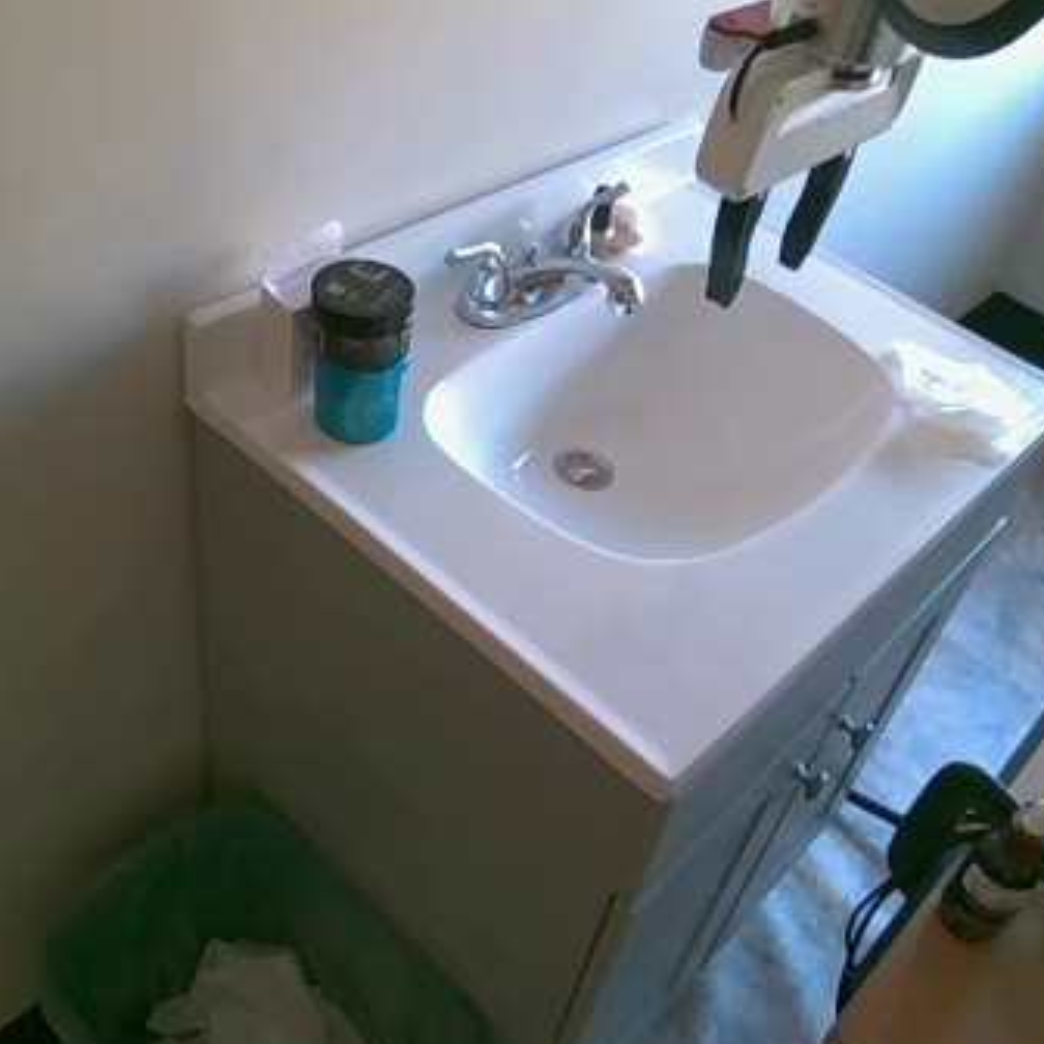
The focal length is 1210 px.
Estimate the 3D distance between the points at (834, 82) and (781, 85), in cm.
5.8
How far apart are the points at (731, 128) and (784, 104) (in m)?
0.033
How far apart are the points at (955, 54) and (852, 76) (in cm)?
13.4
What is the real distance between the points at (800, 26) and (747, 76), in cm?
5.6
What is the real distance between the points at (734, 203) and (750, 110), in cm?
8.2
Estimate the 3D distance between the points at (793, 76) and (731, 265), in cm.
13.7
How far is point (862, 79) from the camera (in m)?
0.729
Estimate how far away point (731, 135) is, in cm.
70.5
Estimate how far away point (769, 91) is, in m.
0.686
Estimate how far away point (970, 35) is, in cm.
57.8
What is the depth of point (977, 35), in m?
0.577
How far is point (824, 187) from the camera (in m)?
0.832
